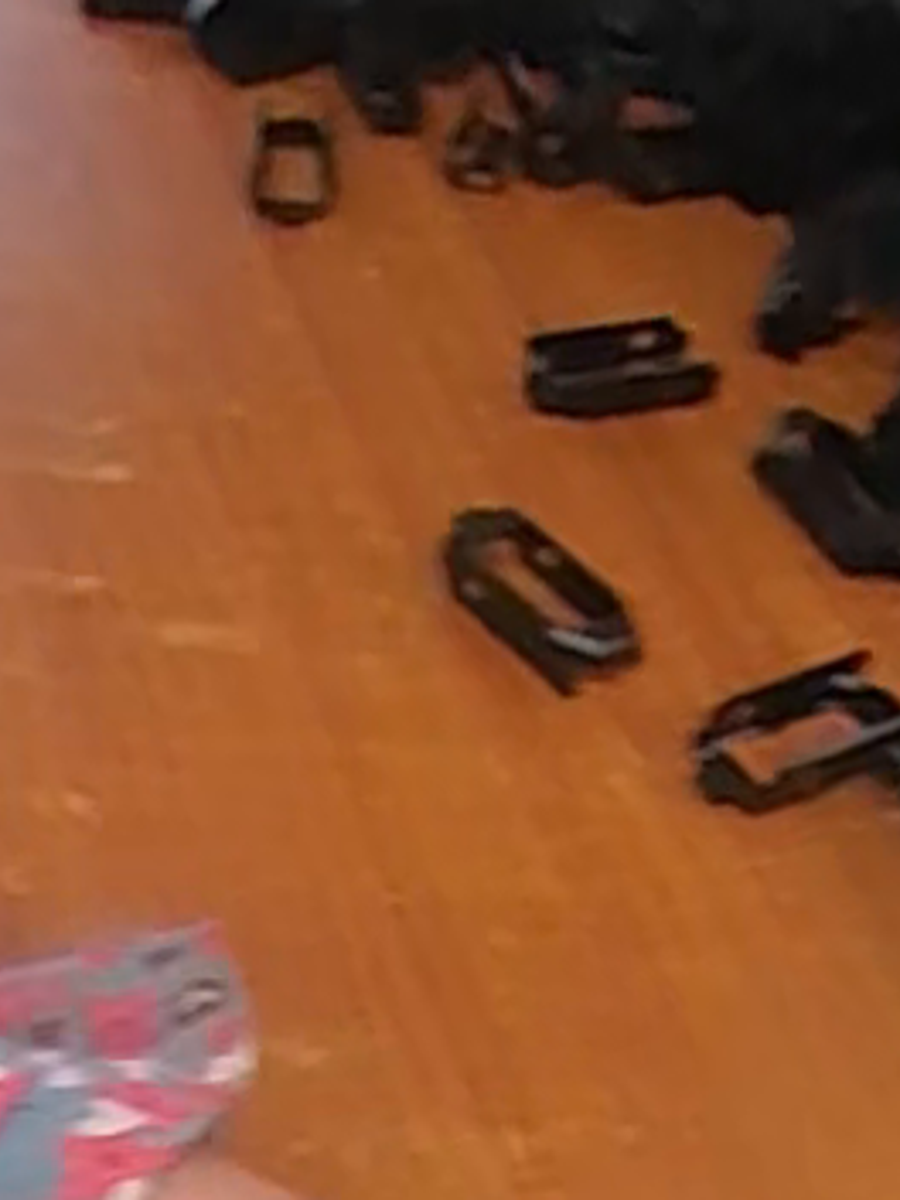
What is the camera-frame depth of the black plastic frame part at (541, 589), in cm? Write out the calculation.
Opposite edges: (452, 516), (622, 669)
True size across the view ≈ 4.8 cm
Size in the image = sqrt((622 - 452)^2 + (669 - 516)^2) = 229 px
Focal length ≈ 2000 px
Depth = focal length * true size / size in the image = 2000 * 4.8 / 229 = 41.9 cm
